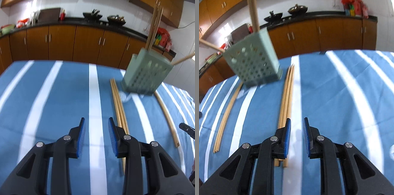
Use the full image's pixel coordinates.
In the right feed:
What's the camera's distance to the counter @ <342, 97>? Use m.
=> ~0.165 m
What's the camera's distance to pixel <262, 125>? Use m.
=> ~0.168 m
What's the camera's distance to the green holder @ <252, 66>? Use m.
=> ~0.213 m
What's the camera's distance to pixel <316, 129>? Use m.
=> ~0.093 m
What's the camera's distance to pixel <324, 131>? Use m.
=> ~0.133 m
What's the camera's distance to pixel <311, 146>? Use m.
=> ~0.070 m
